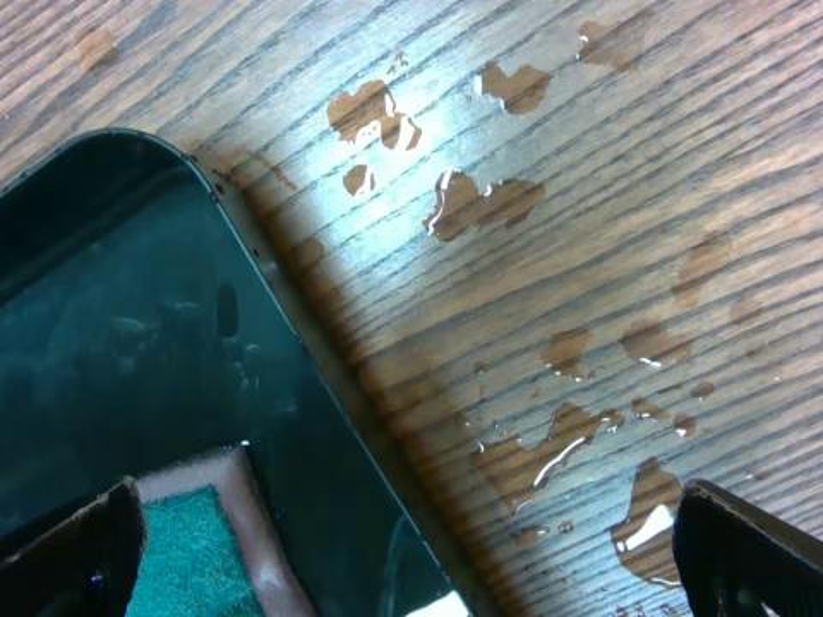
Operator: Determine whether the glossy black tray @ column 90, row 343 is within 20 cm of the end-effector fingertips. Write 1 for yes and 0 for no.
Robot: 1
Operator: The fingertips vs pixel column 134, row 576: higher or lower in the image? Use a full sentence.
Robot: In the image, the fingertips appear higher than pixel column 134, row 576.
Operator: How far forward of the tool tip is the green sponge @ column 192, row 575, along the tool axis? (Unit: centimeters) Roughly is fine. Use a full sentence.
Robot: In the gripper's forward direction, the gap from the tips to the green sponge @ column 192, row 575 measures 4 cm.
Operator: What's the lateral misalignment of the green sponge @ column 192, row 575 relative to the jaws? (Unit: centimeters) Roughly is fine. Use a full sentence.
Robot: The TCP must translate sideways to align with the green sponge @ column 192, row 575, by 6 cm left.
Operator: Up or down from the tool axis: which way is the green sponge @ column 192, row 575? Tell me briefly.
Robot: The gripper should go down.
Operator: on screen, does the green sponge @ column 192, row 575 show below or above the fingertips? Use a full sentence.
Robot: The green sponge @ column 192, row 575 appears below the fingertips in the photo.
